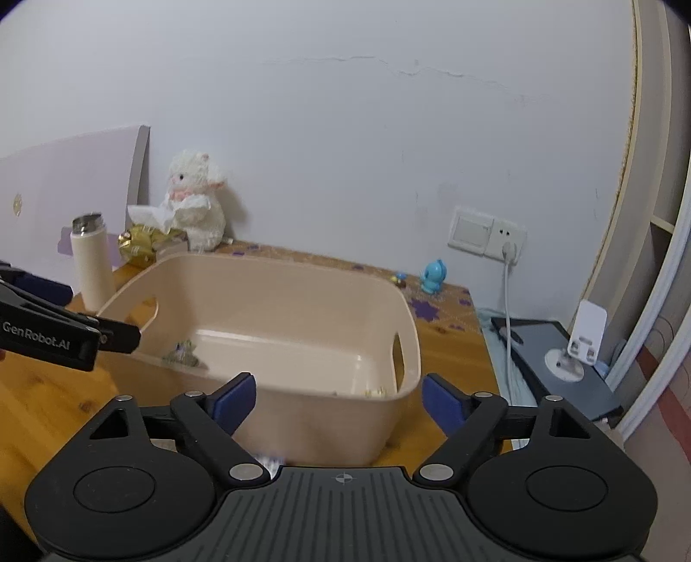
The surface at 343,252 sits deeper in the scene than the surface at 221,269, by 34.4 cm.
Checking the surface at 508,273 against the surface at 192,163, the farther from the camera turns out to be the surface at 508,273.
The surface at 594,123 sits 46.9 cm from the camera.
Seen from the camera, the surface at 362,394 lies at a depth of 37.5 cm.
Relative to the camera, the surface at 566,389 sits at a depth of 48.6 cm.
